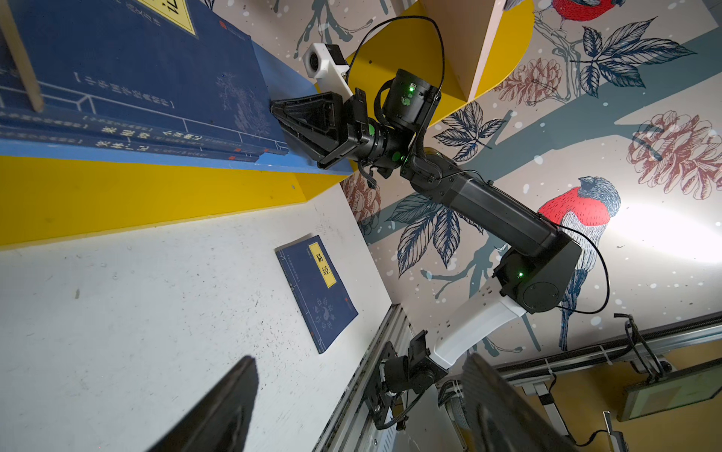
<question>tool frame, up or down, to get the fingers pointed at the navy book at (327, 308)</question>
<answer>In the gripper's frame, pointing straight at the navy book at (327, 308) requires the gripper to move down.</answer>
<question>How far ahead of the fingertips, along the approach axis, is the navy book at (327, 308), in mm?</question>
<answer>Around 311 mm to go.</answer>
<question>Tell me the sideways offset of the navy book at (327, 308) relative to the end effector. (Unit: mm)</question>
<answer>59 mm to the left to line up with the navy book at (327, 308).</answer>
